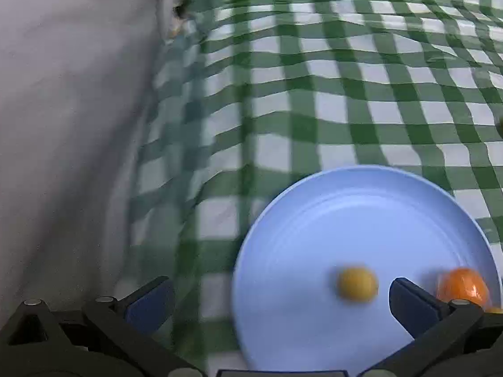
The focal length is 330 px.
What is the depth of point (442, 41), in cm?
38.7
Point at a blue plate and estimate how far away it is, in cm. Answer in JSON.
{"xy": [383, 219], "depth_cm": 25.6}
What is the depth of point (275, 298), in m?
0.22
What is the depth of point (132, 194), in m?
0.26
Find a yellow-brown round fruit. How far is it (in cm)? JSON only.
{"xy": [356, 283], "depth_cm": 21.5}
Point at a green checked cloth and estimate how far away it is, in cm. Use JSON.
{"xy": [341, 34], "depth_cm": 38.4}
